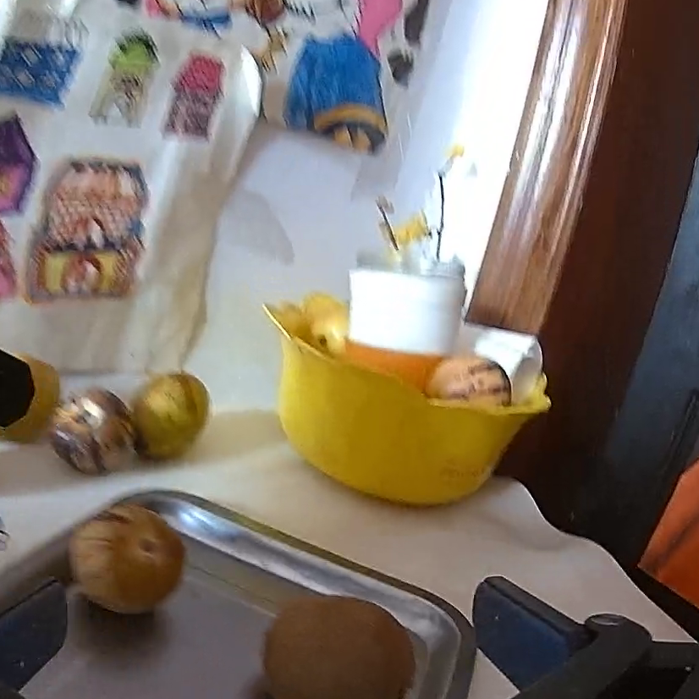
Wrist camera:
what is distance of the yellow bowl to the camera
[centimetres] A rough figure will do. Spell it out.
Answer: thirty-nine centimetres
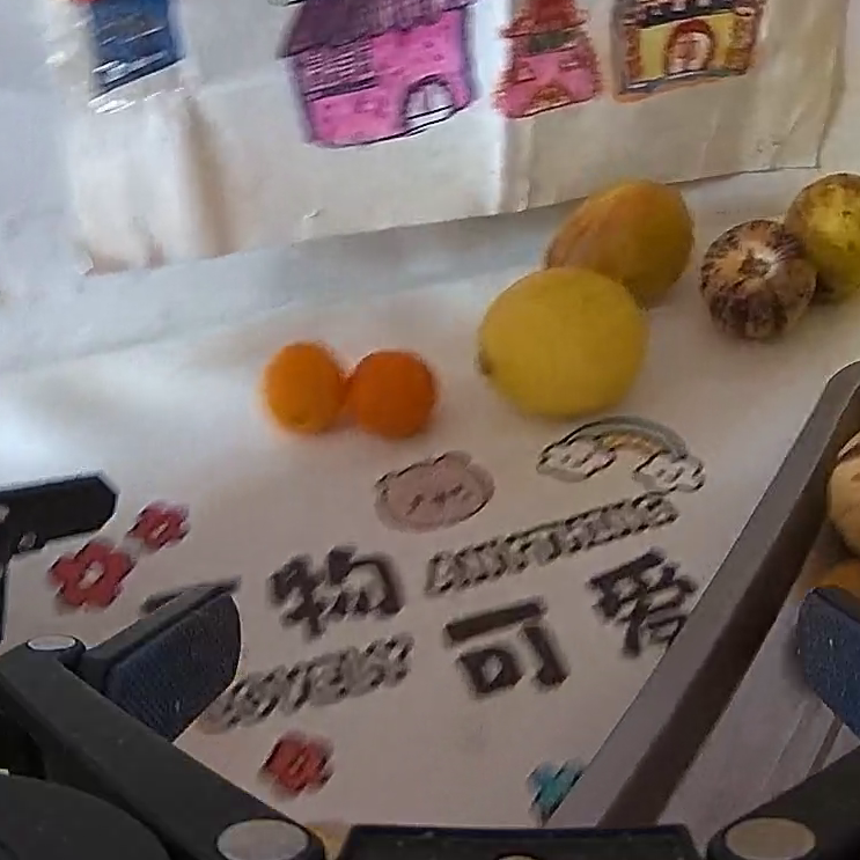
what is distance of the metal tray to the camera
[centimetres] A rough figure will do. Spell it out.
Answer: twenty-three centimetres
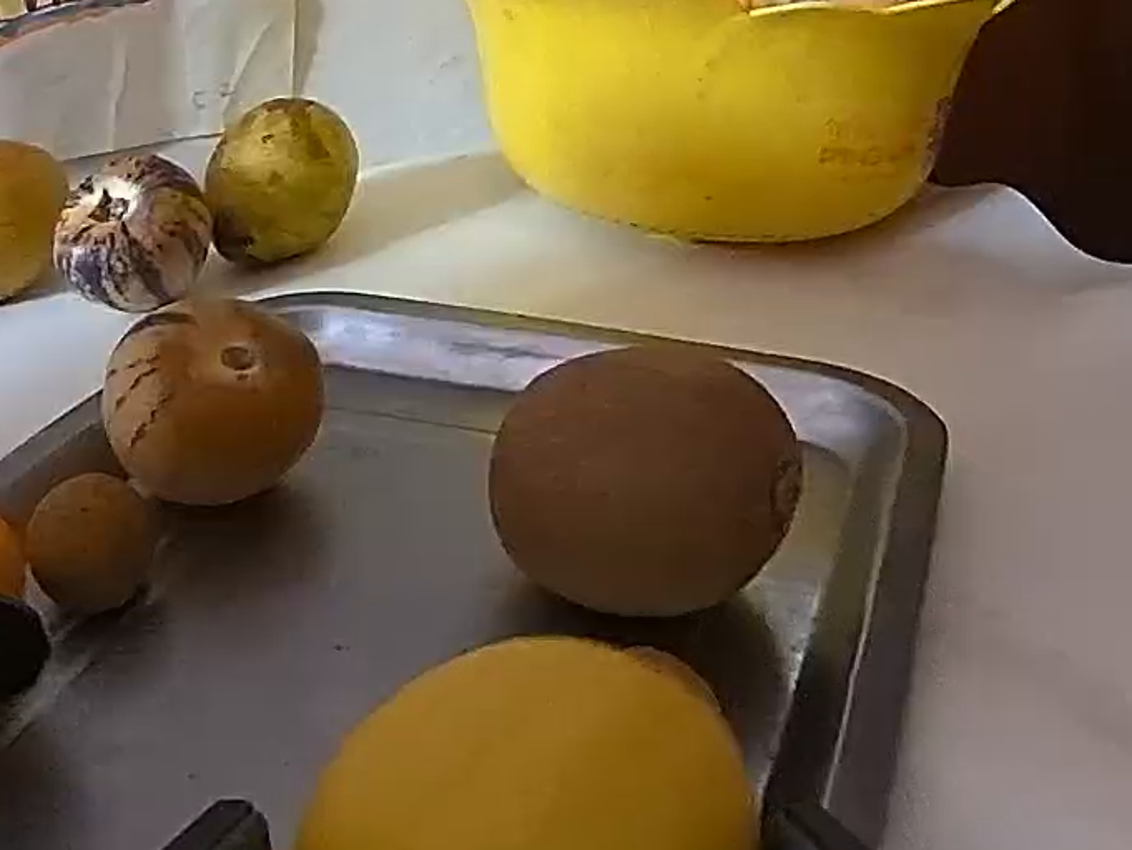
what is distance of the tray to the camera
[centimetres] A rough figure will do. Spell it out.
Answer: twenty-five centimetres
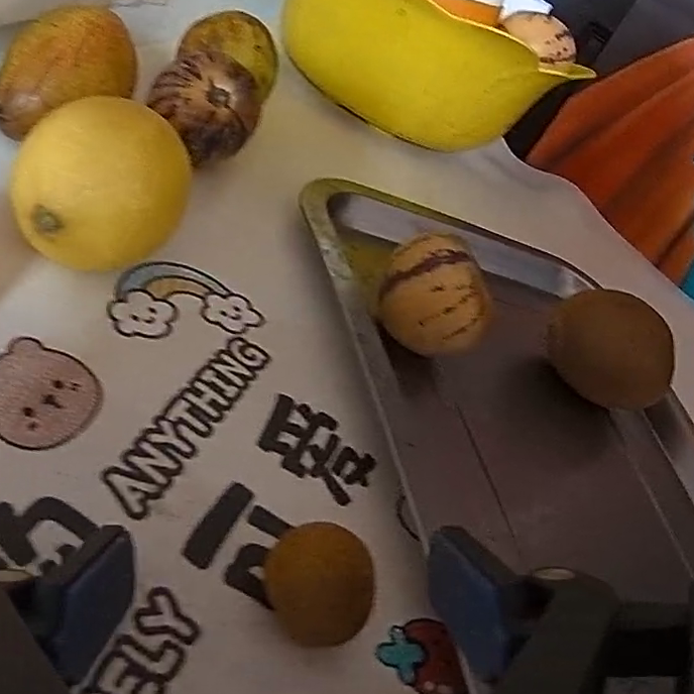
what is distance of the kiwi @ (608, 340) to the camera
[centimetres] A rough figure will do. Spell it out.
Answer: thirty-one centimetres
